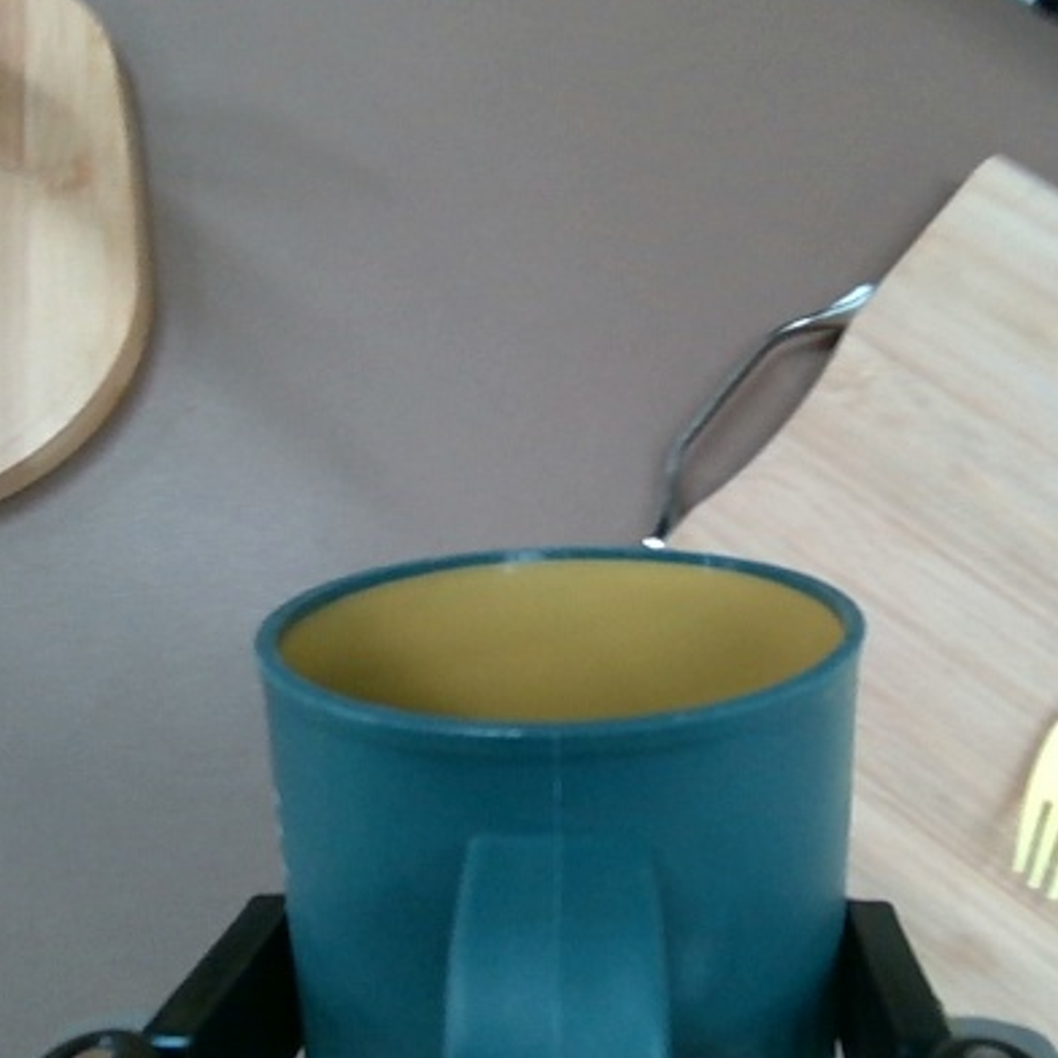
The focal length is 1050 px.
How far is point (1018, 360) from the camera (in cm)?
30.5
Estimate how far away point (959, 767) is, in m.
0.262
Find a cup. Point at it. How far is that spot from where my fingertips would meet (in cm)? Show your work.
Where the fingertips would meet: pixel (571, 974), depth ≈ 16.4 cm
Cup: pixel (565, 762), depth ≈ 10.1 cm
Forward = object depth − fingertip depth = 10.1 − 16.4 = -6.3 cm
Right of the fingertips ≈ 0.3 cm
Down from the fingertips ≈ -4.4 cm
Total distance = √(forward² + right² + down²) = √((-6.3)² + 0.3² + (-4.4)²) = 7.7 cm
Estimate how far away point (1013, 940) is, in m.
0.247
